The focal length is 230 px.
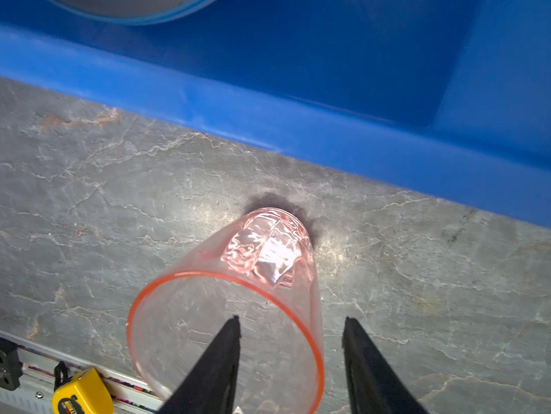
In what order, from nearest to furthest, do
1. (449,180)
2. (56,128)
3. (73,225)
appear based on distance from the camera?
(449,180) → (56,128) → (73,225)

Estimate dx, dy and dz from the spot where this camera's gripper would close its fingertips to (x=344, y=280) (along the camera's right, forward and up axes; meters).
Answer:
(0.048, 0.080, -0.005)

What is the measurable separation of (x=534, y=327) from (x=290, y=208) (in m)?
0.192

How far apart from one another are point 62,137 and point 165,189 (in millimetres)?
89

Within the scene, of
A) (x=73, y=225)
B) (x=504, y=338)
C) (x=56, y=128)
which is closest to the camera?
(x=504, y=338)

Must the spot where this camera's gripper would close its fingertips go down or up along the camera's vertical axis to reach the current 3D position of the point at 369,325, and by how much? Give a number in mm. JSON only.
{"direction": "down", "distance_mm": 42}

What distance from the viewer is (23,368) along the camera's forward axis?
318mm

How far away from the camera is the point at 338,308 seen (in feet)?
0.609

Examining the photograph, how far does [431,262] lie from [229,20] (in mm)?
194

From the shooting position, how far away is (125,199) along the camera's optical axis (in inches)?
7.76

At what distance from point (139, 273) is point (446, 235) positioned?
0.250 meters

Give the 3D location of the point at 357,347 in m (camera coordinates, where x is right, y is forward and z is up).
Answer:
(0.027, 0.076, -0.043)

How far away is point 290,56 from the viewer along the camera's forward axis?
13.1cm

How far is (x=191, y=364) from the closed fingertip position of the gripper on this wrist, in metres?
0.063

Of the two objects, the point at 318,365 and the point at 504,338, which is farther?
the point at 504,338

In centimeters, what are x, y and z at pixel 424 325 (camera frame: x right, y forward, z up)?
(11.5, 17.4, -8.6)

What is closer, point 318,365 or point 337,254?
point 318,365

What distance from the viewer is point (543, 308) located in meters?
0.149

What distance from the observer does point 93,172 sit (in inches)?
7.70

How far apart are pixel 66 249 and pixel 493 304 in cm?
35.8

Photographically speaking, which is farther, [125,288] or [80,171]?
[125,288]

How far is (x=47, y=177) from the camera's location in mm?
208

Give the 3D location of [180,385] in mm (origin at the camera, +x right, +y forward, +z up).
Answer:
(-25, 65, -44)

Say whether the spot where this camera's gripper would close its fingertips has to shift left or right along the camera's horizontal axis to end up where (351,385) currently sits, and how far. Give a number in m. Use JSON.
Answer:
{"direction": "right", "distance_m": 0.022}

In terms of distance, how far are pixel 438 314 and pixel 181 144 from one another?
8.79 inches

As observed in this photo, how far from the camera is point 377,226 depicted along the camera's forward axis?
0.515 feet

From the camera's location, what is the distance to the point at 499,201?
0.049m
